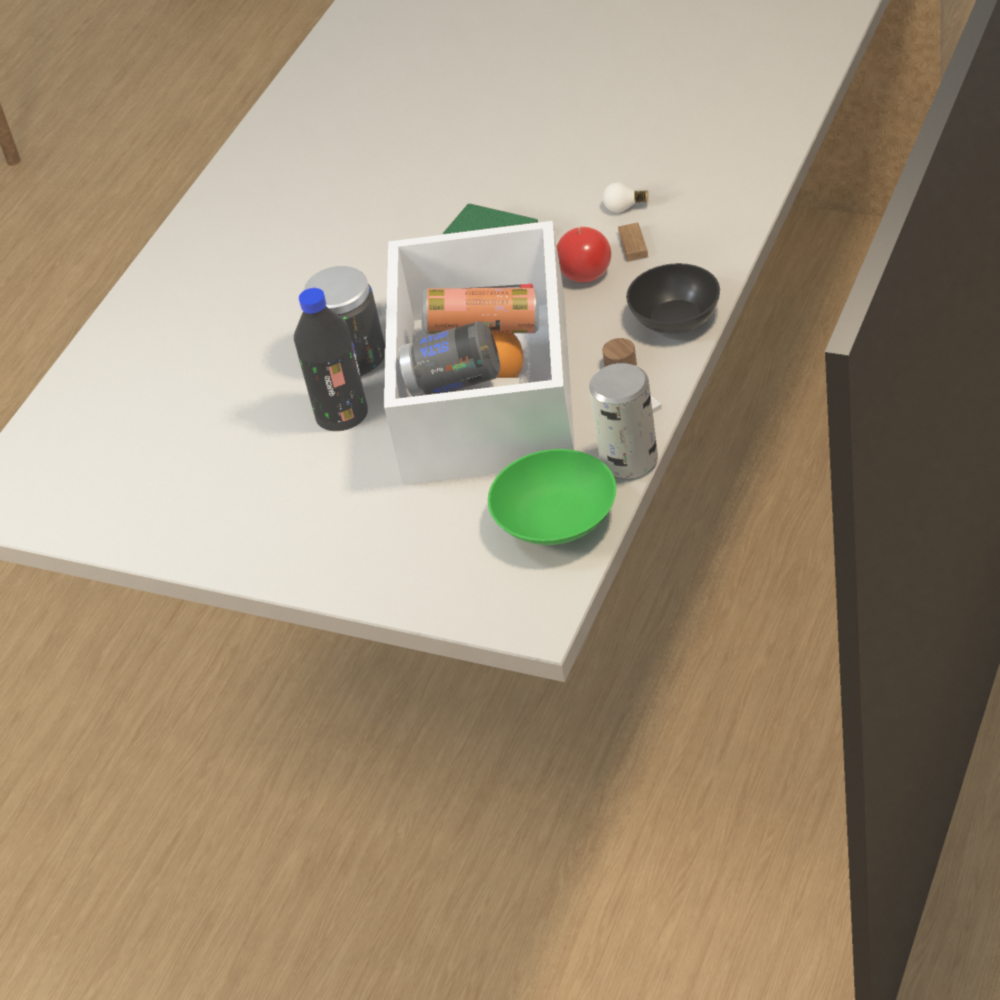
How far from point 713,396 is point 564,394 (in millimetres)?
1089

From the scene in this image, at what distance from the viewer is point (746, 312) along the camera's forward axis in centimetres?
356.9

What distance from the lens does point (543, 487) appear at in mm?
2425

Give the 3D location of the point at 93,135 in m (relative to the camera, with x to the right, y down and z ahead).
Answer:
(-0.797, -0.714, 4.222)

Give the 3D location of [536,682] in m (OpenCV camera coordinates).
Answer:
(0.052, 0.259, 3.061)

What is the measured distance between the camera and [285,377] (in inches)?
103.80

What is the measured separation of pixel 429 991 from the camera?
8.930ft

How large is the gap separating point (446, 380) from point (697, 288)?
386mm

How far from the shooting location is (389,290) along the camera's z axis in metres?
2.535

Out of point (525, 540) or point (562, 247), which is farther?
point (562, 247)

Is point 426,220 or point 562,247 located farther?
point 426,220

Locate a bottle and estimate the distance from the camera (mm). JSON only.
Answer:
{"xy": [329, 364], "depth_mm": 2480}

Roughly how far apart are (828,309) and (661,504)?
510 millimetres

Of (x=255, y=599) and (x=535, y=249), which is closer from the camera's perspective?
(x=255, y=599)

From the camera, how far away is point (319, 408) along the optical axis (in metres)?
2.534

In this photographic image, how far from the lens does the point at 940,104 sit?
2003mm

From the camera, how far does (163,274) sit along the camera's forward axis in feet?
9.252

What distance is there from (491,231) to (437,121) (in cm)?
44.8
